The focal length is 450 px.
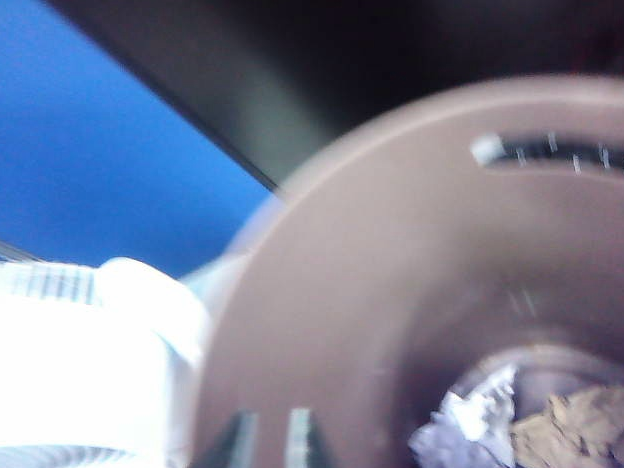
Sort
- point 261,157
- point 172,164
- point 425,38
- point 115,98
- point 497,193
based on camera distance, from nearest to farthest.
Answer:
1. point 497,193
2. point 425,38
3. point 261,157
4. point 115,98
5. point 172,164

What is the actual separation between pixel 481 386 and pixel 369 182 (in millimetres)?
194

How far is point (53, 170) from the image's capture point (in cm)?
46.5

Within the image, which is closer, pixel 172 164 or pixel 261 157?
pixel 261 157

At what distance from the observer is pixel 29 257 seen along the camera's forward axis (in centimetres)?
56.9

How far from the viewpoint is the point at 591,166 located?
14.9 cm

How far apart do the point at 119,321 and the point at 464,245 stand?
10.90 inches

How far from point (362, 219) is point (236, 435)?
4.96 inches

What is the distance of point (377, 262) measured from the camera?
0.22 metres

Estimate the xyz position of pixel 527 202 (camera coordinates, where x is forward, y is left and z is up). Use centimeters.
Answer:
(18.1, -8.6, 1.3)

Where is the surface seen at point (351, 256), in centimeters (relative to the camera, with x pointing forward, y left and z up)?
(21.2, -1.8, -1.1)

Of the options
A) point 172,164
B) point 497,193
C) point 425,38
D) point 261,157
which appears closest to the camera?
point 497,193

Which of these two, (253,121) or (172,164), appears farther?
(172,164)

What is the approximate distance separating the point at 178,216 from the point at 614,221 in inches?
18.62

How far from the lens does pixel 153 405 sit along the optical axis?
14.48 inches

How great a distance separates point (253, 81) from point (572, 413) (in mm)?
275

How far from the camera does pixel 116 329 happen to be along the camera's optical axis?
1.181ft

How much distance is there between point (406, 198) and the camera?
0.628 feet

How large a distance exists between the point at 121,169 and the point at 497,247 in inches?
15.49

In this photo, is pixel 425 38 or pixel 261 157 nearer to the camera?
pixel 425 38

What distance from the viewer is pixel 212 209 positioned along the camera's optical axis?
551 mm

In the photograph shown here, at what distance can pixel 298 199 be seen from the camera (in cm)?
18.1

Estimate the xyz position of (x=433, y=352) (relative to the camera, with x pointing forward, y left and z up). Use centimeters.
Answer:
(29.7, -8.0, -7.8)
